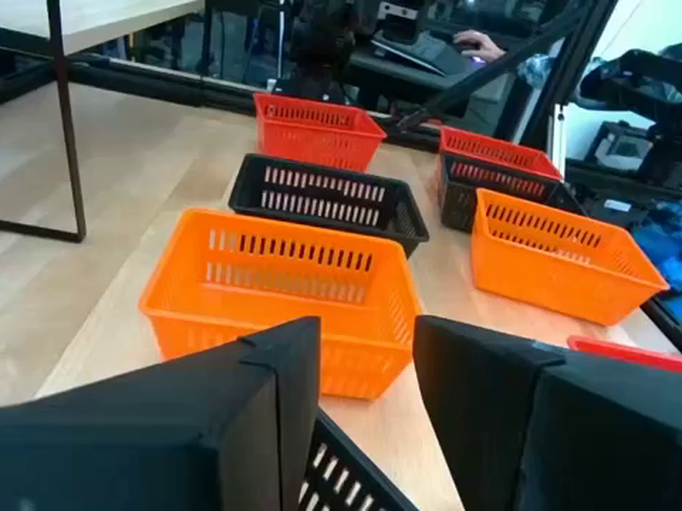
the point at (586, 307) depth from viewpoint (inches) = 16.5
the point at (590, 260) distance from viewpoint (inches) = 19.1
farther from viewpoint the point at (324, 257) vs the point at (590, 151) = point at (590, 151)
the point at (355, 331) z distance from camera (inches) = 13.6
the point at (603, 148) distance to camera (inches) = 110.4
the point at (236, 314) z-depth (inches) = 13.0
